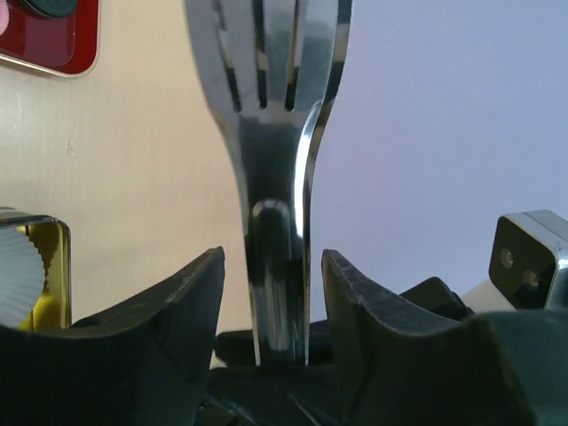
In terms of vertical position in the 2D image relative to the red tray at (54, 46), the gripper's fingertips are further down.
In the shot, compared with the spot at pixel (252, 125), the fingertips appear lower.
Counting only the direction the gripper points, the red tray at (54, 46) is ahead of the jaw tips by 7.3 inches.
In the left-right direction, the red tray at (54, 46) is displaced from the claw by 6.7 inches left.
